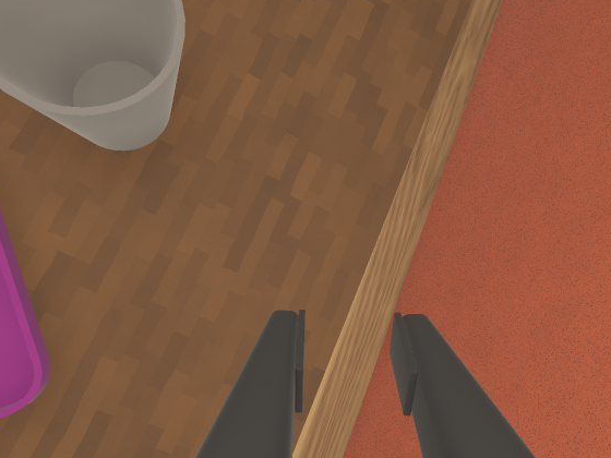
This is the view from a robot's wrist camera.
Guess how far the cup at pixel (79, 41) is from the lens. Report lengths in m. Close to 0.208 meters.
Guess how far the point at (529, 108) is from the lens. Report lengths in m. Close to 0.803 meters.
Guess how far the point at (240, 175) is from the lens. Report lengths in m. Close to 0.245 meters.
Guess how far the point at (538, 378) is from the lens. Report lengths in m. Close to 0.533 meters.
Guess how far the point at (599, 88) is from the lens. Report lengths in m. Close to 0.645 meters.
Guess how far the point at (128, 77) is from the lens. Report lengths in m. Close to 0.232 meters.
